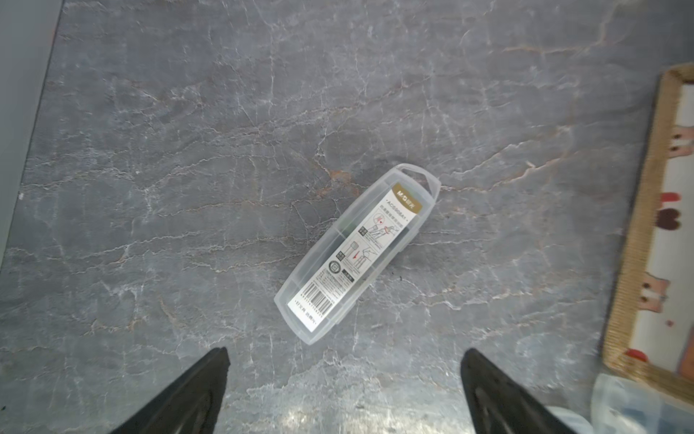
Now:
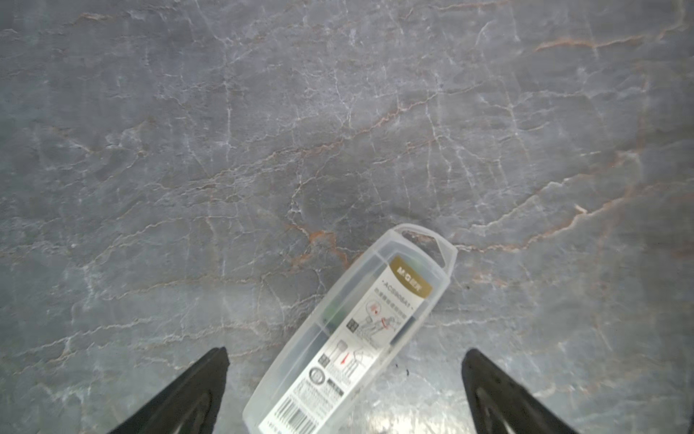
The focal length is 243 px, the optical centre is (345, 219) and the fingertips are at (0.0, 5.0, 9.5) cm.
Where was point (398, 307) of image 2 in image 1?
[397, 219]
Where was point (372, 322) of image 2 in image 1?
[377, 229]
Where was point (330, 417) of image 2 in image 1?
[343, 297]
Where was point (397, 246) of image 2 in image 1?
[398, 177]
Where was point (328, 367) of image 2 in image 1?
[343, 261]
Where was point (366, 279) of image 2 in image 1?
[374, 199]
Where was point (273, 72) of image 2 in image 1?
[309, 52]
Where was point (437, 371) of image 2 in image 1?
[423, 278]
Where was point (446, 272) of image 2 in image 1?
[433, 198]
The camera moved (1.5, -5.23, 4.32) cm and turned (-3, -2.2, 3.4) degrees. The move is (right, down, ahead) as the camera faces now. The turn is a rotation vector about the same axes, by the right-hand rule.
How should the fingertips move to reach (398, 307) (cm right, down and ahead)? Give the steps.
Same point in image 1: (397, 219)
Lens distortion: small
With the camera's turn undone = (397, 219) rotated by (3, 2.2, -3.4) degrees = (406, 203)
Disparity in y = 203 − 307 = -104 px
Pixels from centre = 203 − 219 = -16 px
Depth = (focal length × move down − pixels from centre × move ahead) / disparity = (243 × (-5.23) − (-16) × 4.32) / (-104) = (-1270.89 − (-69.12)) / (-104) = -1201.77 / (-104) = 11.6 cm
Right of the camera ≈ 2.5 cm
Down from the camera ≈ 3.9 cm
Offset = (right, down, depth) − fingertips = (2.5, 3.9, 11.6) − (0.0, 5.0, 9.5) = (2.5, -1.1, 2.1) cm
Would the fingertips close on that exact spot? no
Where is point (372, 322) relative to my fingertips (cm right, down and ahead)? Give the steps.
Same point in image 1: (377, 229)
Lens distortion: small
With the camera's turn undone = (377, 229) rotated by (3, 2.2, -3.4) degrees = (387, 214)
Disparity in y = 214 − 322 = -108 px
Pixels from centre = 214 − 219 = -5 px
Depth = (focal length × move down − pixels from centre × move ahead) / disparity = (243 × (-5.23) − (-5) × 4.32) / (-108) = (-1270.89 − (-21.6)) / (-108) = -1249.29 / (-108) = 11.6 cm
Right of the camera ≈ 1.3 cm
Down from the camera ≈ 4.6 cm
Offset = (right, down, depth) − fingertips = (1.3, 4.6, 11.6) − (0.0, 5.0, 9.5) = (1.3, -0.4, 2.1) cm
Would the fingertips close on that exact spot? no
